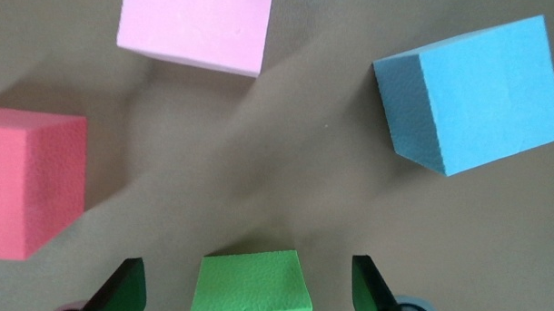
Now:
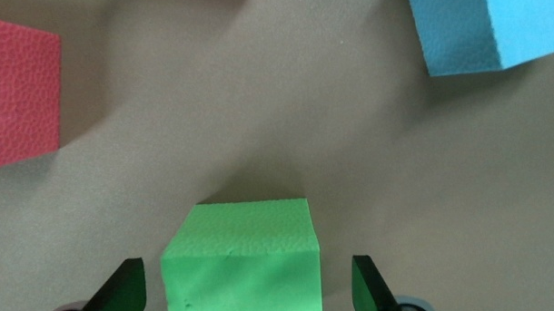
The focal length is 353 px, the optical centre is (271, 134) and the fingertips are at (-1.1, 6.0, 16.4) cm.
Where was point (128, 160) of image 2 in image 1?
[145, 221]
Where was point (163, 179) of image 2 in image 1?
[175, 236]
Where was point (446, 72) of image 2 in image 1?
[408, 157]
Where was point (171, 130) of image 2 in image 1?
[183, 196]
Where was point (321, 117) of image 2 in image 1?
[309, 185]
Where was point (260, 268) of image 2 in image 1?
out of view
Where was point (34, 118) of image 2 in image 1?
[69, 194]
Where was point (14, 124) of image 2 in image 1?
[57, 204]
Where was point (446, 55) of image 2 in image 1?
[407, 146]
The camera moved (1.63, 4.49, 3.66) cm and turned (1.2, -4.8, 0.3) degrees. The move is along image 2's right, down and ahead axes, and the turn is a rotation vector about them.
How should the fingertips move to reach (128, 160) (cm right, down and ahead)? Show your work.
Same point in image 1: (145, 221)
Lens distortion: small
Without the rotation = (145, 221) rotated by (-1.2, 4.8, -0.3) degrees = (177, 227)
Disparity in y = 227 - 160 = 67 px
Pixels from centre = 227 - 134 = 93 px
Depth = (focal length * move down - pixels from centre * move ahead) / disparity = (353 * 4.49 - 93 * 3.66) / 67 = (1584.97 - 340.38) / 67 = 1244.59 / 67 = 18.6 cm
Right of the camera = (x - centre x) * depth / focal length = (128 - 271) * 18.6 / 353 = -7.5 cm
Down from the camera = (y - centre y) * depth / focal length = (160 - 134) * 18.6 / 353 = 1.4 cm
From the fingertips = (right, down, depth) - fingertips = (-7.5, 1.4, 18.6) - (-1.1, 6.0, 16.4) = (-6.4, -4.6, 2.2) cm
Is that point where the fingertips would close? no
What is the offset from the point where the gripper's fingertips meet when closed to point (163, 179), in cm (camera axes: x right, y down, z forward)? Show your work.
Same point in image 1: (175, 236)
Lens distortion: small
Without the rotation = (175, 236) rotated by (-1.2, 4.8, -0.3) degrees = (206, 242)
Disparity in y = 242 - 179 = 63 px
Pixels from centre = 242 - 134 = 108 px
Depth = (focal length * move down - pixels from centre * move ahead) / disparity = (353 * 4.49 - 108 * 3.66) / 63 = (1584.97 - 395.28) / 63 = 1189.69 / 63 = 18.9 cm
Right of the camera = (x - centre x) * depth / focal length = (163 - 271) * 18.9 / 353 = -5.8 cm
Down from the camera = (y - centre y) * depth / focal length = (179 - 134) * 18.9 / 353 = 2.4 cm
From the fingertips = (right, down, depth) - fingertips = (-5.8, 2.4, 18.9) - (-1.1, 6.0, 16.4) = (-4.7, -3.6, 2.5) cm
Is that point where the fingertips would close? no
